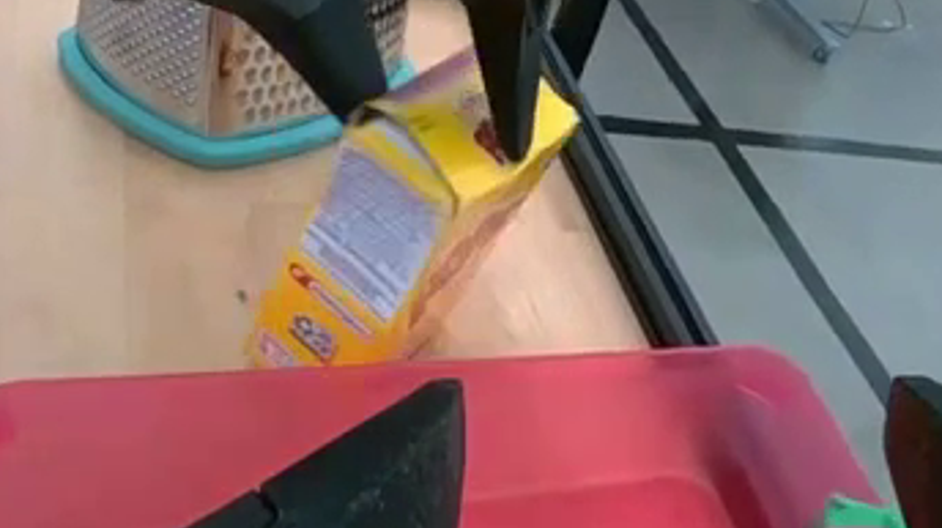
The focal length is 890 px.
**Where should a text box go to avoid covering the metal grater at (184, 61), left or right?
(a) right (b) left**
(a) right

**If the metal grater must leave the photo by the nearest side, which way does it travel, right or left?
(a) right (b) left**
(b) left

